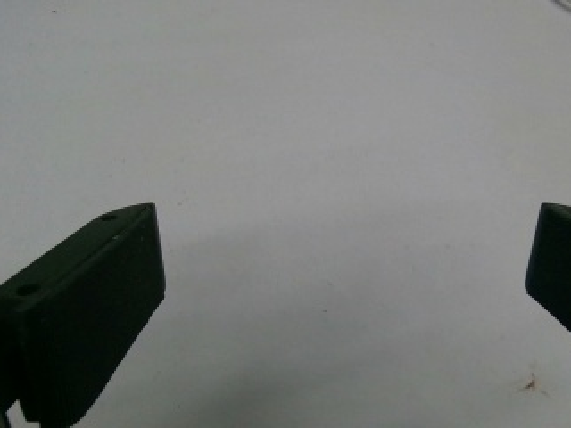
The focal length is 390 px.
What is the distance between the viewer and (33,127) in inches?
7.18

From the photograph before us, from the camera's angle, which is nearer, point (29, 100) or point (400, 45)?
point (29, 100)

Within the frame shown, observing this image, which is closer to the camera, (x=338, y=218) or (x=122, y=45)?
(x=338, y=218)

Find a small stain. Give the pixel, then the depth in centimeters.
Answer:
[529,384], 13.1 centimeters

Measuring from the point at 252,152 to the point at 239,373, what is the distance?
0.313ft

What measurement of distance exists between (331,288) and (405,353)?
3.6 centimetres

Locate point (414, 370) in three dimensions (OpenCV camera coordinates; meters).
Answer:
(0.046, 0.055, 0.133)

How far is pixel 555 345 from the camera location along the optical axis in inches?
5.44

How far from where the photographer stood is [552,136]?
0.194 metres

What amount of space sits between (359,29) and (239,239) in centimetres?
15.6

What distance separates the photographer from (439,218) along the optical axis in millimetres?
166

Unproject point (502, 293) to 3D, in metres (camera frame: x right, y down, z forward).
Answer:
(0.087, 0.032, 0.148)

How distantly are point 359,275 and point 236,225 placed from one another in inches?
2.11

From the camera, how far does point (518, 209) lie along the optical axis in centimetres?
17.0

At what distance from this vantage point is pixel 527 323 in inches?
5.60

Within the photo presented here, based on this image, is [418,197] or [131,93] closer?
[418,197]

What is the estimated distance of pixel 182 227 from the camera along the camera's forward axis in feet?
0.522

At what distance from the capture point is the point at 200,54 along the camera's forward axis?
21.3 centimetres
